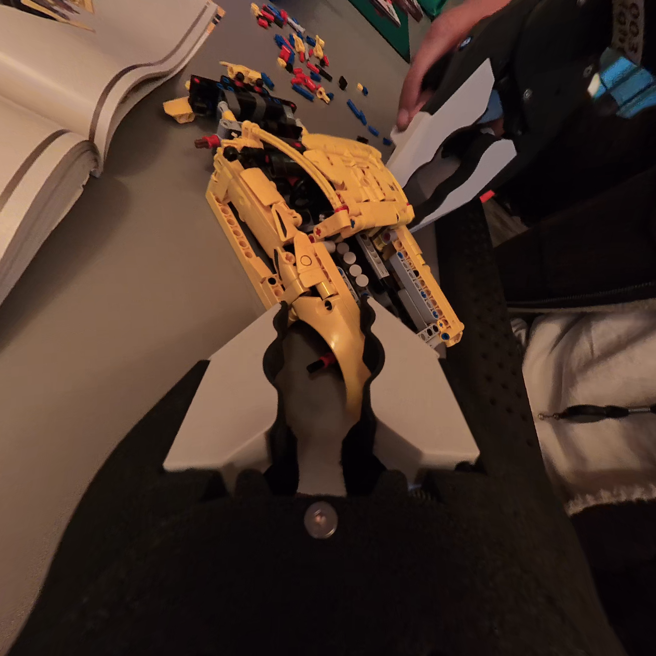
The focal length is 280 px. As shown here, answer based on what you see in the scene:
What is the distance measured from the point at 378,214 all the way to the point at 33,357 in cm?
17.0

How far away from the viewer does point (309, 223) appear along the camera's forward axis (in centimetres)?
16.2

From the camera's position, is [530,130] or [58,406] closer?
[58,406]

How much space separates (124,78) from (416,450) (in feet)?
0.712

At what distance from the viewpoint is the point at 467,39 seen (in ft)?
0.524

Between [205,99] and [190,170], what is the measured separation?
5.1 centimetres

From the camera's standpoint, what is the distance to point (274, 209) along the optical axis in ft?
0.474

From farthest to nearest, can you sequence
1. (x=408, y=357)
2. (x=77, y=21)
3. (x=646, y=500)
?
(x=646, y=500), (x=77, y=21), (x=408, y=357)

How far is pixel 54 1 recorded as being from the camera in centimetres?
15.6

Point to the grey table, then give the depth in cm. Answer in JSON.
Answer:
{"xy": [124, 266], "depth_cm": 13.7}

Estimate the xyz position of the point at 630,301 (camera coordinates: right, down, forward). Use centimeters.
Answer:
(29.8, -2.6, 27.1)

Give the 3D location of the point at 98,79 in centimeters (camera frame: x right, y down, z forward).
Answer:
(-11.2, -12.2, 13.4)

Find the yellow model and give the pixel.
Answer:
[312, 220]

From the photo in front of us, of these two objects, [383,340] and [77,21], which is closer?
[383,340]

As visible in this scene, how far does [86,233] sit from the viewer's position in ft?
0.437

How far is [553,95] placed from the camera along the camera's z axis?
0.181m

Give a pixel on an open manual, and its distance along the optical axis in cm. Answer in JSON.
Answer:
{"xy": [71, 89], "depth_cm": 12.8}

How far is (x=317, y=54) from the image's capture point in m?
0.340

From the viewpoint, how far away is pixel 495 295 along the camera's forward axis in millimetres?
317

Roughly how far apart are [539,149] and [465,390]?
0.229m
